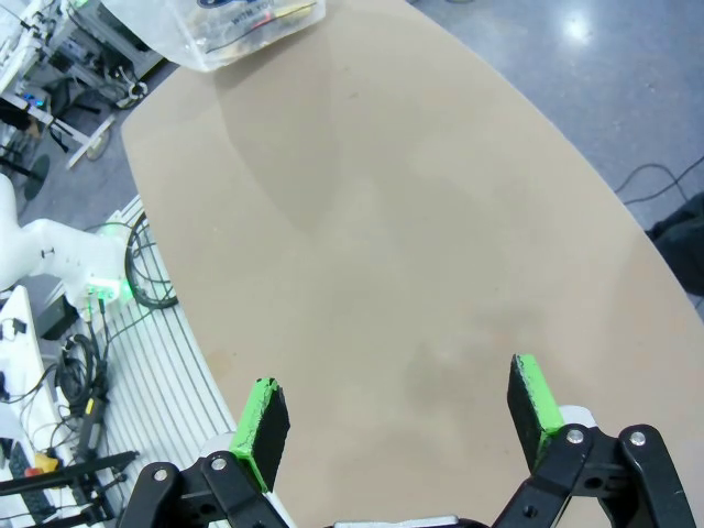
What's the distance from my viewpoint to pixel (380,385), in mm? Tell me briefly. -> Pixel (380,385) has a depth from the camera of 413 mm.
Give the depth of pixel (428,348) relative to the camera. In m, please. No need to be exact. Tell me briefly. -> Along the camera's viewing axis, pixel (428,348) is 0.41 m out.
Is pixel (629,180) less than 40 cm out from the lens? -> No.
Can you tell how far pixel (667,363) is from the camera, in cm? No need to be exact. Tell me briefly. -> Pixel (667,363) appears at a camera distance of 31 cm.
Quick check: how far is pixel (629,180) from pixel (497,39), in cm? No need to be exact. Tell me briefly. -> In the real scene, pixel (629,180) and pixel (497,39) are separated by 55 cm, point to point.
